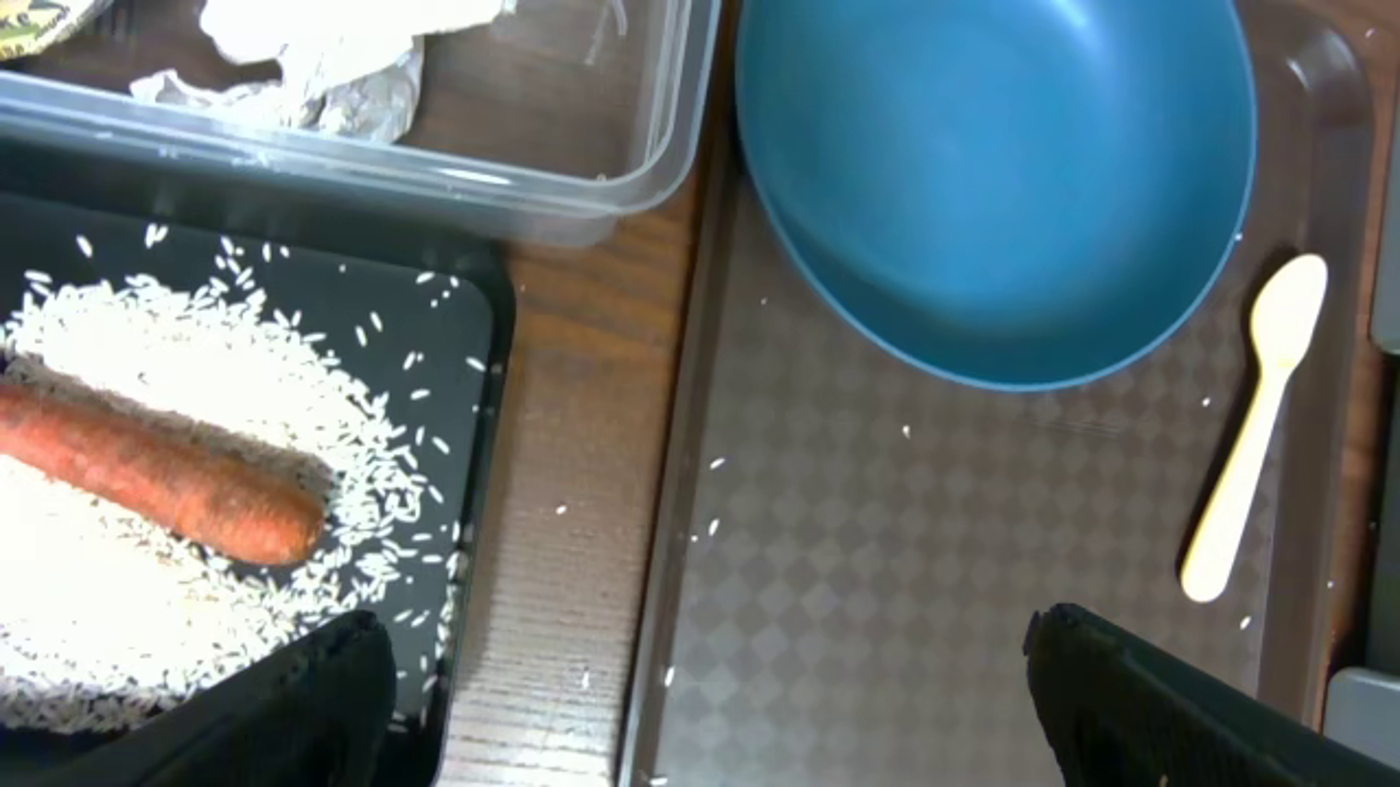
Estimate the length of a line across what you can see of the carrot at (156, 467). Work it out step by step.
Physical size ≈ 2.3 cm
Edges: (138, 512), (169, 437)
Size in the image = √((169 - 138)² + (512 - 437)²) = 81 px
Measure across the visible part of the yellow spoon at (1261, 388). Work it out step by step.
Physical size ≈ 16.1 cm
Edges: (1197, 599), (1302, 257)
Size in the image = √((1302 - 1197)² + (599 - 257)²) = 358 px
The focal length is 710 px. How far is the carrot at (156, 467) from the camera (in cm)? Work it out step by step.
Distance from the camera = focal length × physical size / size in the image = 710 × 2.3 / 81 = 20.2 cm
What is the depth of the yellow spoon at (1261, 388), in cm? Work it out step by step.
Distance from the camera = focal length × physical size / size in the image = 710 × 16.1 / 358 = 31.9 cm
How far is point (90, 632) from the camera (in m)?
0.227
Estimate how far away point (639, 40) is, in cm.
26.8
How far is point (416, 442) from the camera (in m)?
0.249
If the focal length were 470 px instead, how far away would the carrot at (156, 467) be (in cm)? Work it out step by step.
Distance from the camera = focal length × physical size / size in the image = 470 × 2.3 / 81 = 13.3 cm
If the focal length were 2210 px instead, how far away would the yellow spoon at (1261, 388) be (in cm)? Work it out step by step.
Distance from the camera = focal length × physical size / size in the image = 2210 × 16.1 / 358 = 99.4 cm
